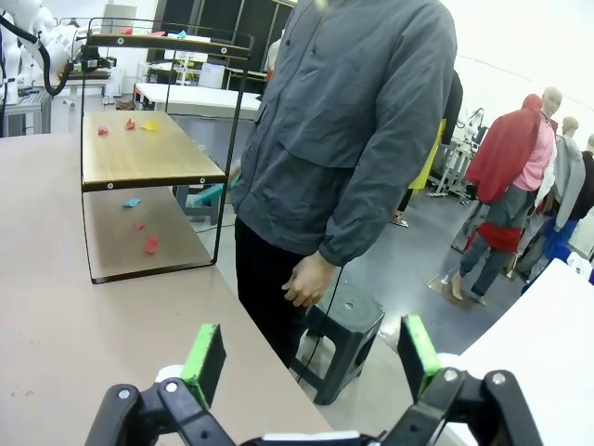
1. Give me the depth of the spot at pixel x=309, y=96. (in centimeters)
60 centimeters
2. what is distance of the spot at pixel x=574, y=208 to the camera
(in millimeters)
2382 millimeters
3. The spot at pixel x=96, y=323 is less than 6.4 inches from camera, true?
No
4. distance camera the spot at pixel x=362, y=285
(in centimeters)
212 centimeters
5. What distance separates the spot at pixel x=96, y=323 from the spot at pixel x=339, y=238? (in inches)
16 inches
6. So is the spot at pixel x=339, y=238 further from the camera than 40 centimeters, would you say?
Yes
